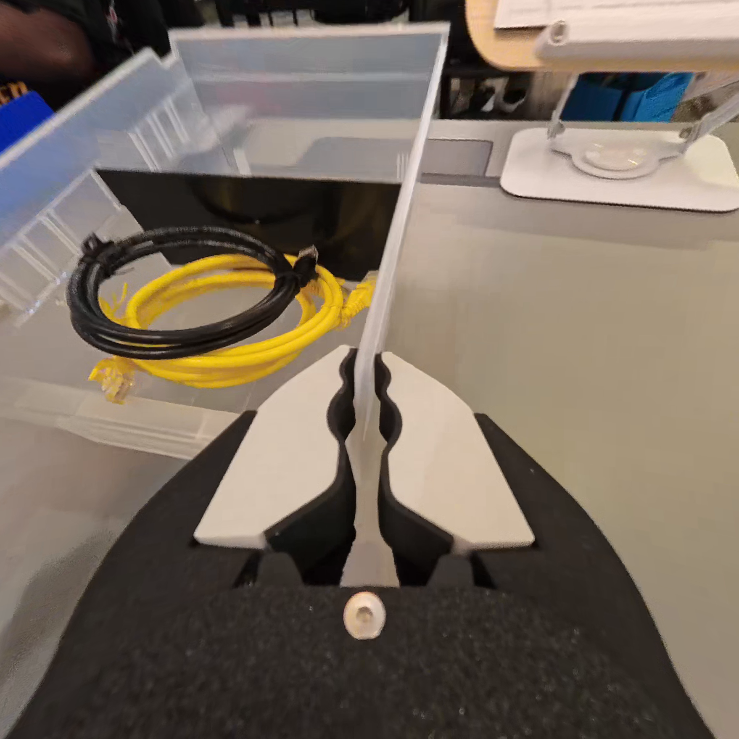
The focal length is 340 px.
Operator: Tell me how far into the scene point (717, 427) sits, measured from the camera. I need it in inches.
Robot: 8.3 in
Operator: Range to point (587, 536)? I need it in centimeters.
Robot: 6.3 cm
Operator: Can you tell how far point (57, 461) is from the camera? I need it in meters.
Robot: 0.242 m
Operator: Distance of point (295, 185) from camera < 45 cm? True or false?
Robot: true
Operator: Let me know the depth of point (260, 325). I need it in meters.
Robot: 0.167 m
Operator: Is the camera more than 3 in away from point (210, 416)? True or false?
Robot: true
